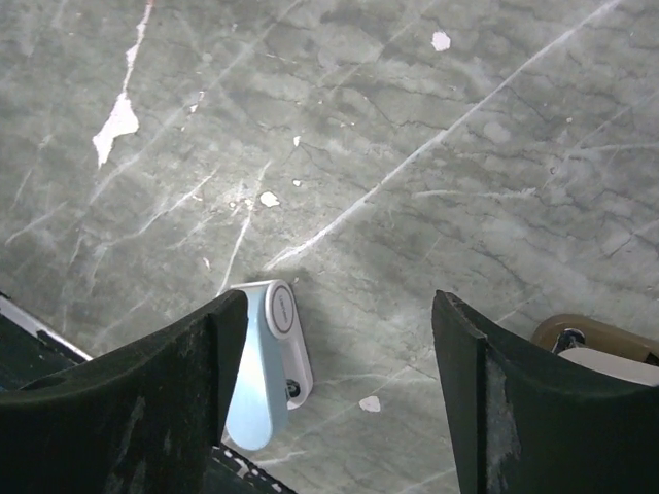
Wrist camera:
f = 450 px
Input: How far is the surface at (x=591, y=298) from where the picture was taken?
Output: 17.0 cm
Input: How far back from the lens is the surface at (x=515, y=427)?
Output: 7.0 cm
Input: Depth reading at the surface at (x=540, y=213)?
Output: 16.8 cm
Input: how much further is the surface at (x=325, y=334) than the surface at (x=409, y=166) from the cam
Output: 3.1 cm
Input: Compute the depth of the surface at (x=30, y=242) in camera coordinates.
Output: 24.9 cm
